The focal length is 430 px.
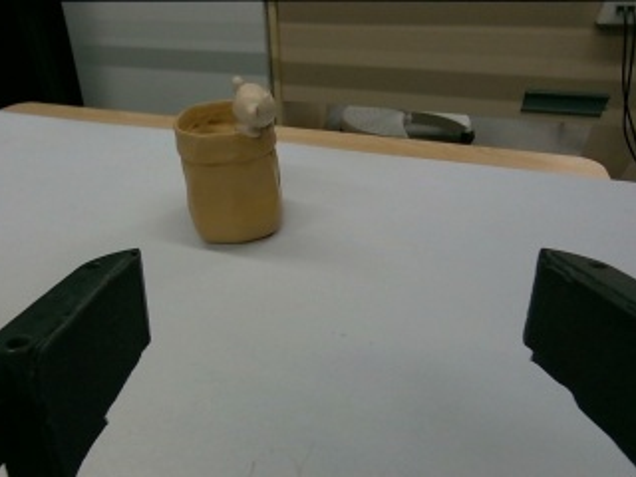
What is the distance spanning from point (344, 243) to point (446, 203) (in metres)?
0.097

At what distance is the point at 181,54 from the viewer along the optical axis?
158.0cm

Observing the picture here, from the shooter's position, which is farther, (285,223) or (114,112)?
(114,112)

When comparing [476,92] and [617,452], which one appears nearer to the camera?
[617,452]

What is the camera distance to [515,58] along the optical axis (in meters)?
1.266

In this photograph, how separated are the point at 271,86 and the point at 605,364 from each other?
5.181 feet

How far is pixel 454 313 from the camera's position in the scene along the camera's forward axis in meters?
0.240

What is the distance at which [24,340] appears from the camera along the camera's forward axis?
5.8 centimetres

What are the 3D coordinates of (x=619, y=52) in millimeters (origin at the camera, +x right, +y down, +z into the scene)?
(799, -494, 1180)

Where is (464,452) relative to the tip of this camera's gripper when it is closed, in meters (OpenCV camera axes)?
(0.055, 0.079, 0.062)

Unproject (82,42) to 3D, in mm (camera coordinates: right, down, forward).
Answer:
(-955, -794, 1694)

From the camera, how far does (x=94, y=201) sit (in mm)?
348

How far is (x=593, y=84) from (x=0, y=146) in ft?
4.610

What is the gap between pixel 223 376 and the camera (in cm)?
20.4

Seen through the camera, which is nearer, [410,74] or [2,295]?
[2,295]

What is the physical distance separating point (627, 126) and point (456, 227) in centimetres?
127.0

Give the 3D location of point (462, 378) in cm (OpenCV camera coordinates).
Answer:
(6.7, 6.5, 20.3)

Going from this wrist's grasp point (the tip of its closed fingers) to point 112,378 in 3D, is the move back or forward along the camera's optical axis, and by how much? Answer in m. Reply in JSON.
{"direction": "back", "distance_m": 0.038}

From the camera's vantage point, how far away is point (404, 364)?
21.1 centimetres

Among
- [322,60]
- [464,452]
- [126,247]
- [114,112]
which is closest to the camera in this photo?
[464,452]

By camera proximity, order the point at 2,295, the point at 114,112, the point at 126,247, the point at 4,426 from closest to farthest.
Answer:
the point at 4,426, the point at 2,295, the point at 126,247, the point at 114,112

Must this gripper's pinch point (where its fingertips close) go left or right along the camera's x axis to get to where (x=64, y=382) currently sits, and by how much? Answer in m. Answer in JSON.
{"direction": "left", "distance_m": 0.040}

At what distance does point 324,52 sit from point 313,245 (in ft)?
4.235

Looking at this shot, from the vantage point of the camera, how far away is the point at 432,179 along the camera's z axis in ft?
1.226

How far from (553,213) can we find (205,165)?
25.1 centimetres

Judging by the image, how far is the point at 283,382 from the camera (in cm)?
20.2

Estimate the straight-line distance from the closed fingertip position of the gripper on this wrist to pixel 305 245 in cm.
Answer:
18.2
